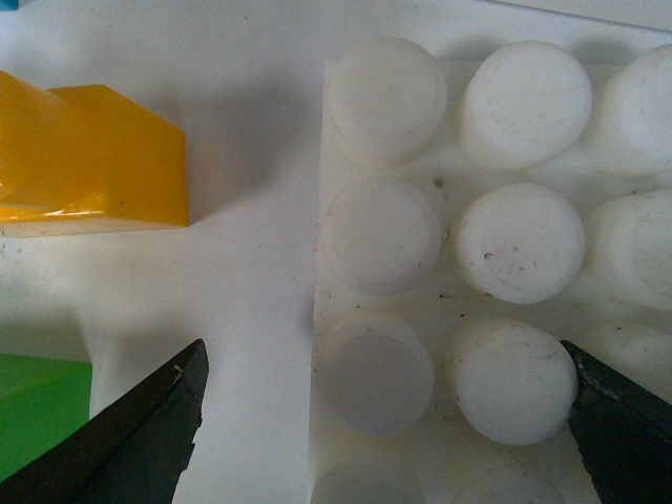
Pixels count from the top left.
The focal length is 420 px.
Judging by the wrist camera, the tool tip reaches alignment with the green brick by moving down.
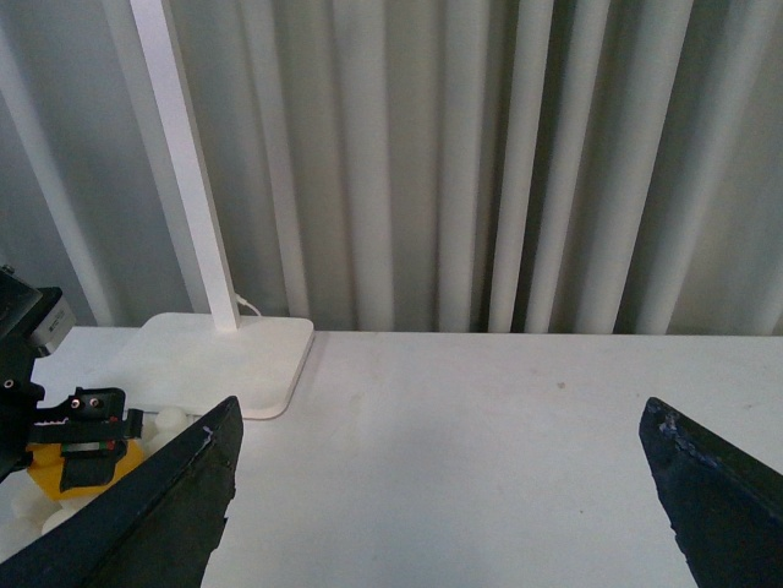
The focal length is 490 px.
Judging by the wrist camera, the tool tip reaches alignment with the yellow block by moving down.
